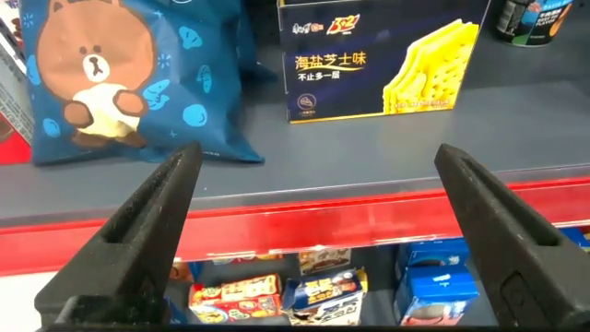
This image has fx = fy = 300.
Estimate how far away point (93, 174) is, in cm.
27.2
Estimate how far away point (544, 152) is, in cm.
25.2
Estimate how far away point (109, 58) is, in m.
0.217
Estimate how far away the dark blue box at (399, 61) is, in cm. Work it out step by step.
True size ~ 16.5 cm
Edge pixels: (282, 61), (468, 61)
Size in the image = 468 - 282 = 186 px
Depth = focal length * true size / size in the image = 300 * 16.5 / 186 = 26.6 cm
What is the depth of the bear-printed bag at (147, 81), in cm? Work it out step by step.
True size ~ 16.3 cm
Edge pixels: (27, 83), (240, 81)
Size in the image = sqrt((240 - 27)**2 + (83 - 81)**2) = 213 px
Depth = focal length * true size / size in the image = 300 * 16.3 / 213 = 23.0 cm
